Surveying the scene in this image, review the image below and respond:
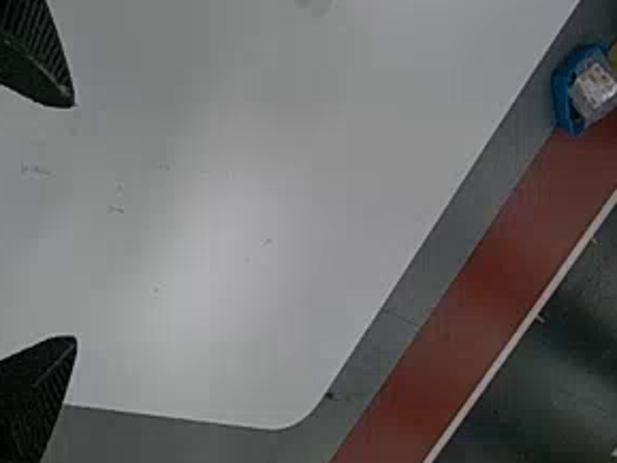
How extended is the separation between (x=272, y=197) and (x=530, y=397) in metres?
3.42

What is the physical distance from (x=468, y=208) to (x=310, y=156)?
1.72m

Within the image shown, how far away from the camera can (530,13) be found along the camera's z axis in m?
0.39

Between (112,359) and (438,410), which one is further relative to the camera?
(438,410)

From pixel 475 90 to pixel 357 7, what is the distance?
0.14 metres

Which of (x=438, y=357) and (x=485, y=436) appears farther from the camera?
(x=485, y=436)

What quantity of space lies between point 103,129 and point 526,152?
2.03m

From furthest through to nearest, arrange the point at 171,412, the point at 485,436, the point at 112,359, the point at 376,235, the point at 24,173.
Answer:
the point at 485,436, the point at 376,235, the point at 171,412, the point at 112,359, the point at 24,173

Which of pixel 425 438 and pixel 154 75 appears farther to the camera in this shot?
pixel 425 438

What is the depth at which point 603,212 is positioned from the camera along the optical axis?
2627 millimetres

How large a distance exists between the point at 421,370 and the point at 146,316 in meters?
2.13

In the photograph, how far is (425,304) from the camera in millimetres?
2033

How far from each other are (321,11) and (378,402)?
2100mm

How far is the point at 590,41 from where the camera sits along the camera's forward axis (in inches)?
74.89

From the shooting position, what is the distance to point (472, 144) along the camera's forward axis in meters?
0.41

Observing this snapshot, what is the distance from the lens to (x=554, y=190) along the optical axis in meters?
2.25

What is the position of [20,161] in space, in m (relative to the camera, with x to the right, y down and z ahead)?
(-0.146, -0.036, 0.219)

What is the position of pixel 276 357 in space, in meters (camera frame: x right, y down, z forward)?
(-0.028, 0.104, 0.387)

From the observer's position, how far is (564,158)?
218.4 cm

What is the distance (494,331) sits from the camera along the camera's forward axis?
98.14 inches

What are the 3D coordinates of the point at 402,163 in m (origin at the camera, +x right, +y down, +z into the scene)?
(0.073, -0.054, 0.376)

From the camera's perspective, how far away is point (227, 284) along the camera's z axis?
0.33m

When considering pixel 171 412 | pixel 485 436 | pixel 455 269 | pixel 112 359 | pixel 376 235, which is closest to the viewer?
pixel 112 359
